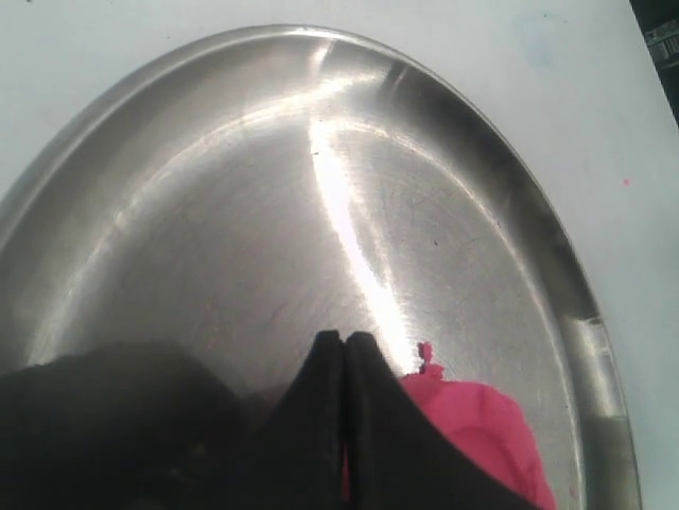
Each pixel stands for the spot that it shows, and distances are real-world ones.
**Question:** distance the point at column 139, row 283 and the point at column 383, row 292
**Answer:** Best guess: 8.0 cm.

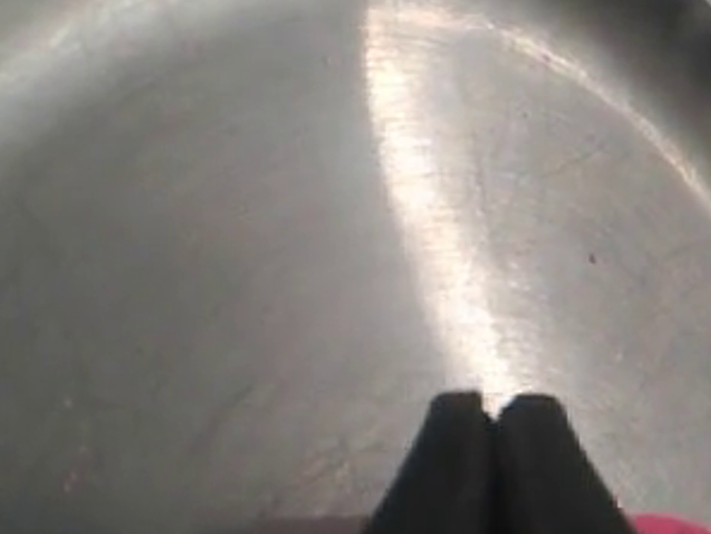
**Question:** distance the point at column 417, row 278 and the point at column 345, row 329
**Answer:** Best guess: 1.6 cm.

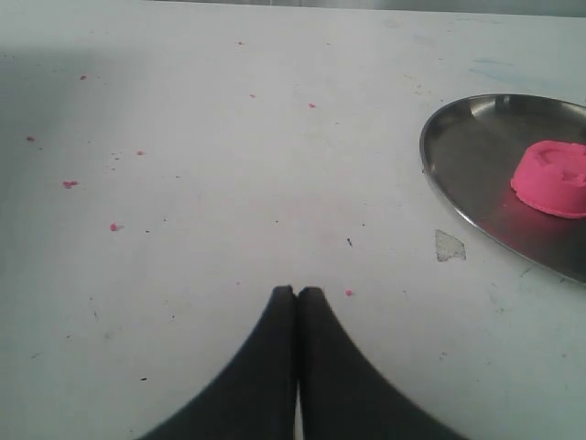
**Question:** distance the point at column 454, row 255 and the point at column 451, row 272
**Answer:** Best guess: 1.7 cm.

